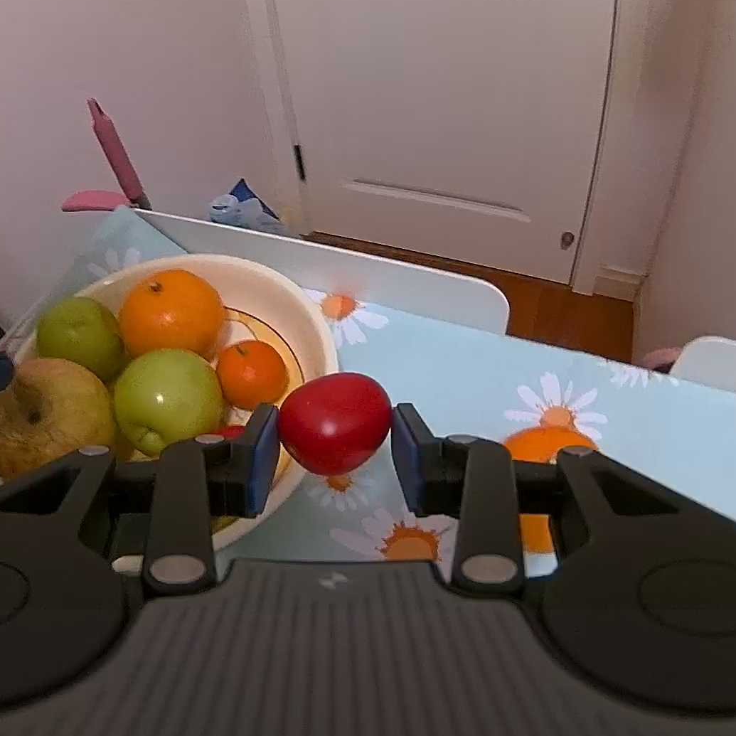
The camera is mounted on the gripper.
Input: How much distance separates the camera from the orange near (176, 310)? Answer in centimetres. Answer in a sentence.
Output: The camera sees the orange near (176, 310) at a depth of 27.9 cm.
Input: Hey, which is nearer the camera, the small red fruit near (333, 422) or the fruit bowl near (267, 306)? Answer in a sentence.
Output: The small red fruit near (333, 422) and the fruit bowl near (267, 306) differ in depth, and the closer of them is the small red fruit.
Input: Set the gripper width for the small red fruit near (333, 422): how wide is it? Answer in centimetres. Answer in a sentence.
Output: The breadth of the small red fruit near (333, 422) is about 3.1 cm.
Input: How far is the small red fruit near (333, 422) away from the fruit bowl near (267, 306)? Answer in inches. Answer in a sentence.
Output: The distance separating the small red fruit near (333, 422) and the fruit bowl near (267, 306) is roughly 7.4 in.
